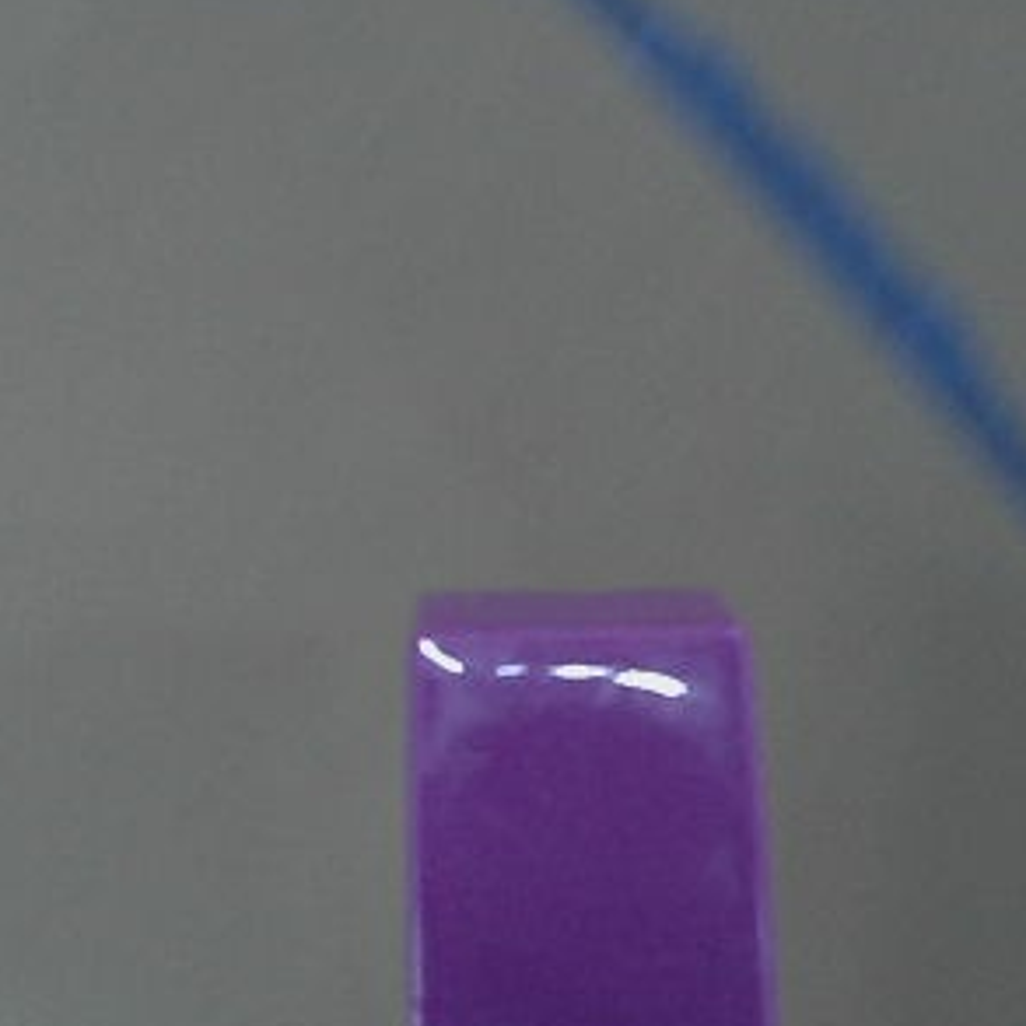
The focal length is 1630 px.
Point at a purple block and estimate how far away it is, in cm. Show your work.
Position in the image: (593, 1010)
Edge pixels: (414, 919), (768, 919)
Size in the image = 768 - 414 = 354 px
True size ≈ 3.1 cm
Depth = focal length · true size / size in the image = 1630 · 3.1 / 354 = 14.3 cm
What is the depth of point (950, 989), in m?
0.22
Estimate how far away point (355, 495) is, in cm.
22.5
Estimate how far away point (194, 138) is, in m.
0.23
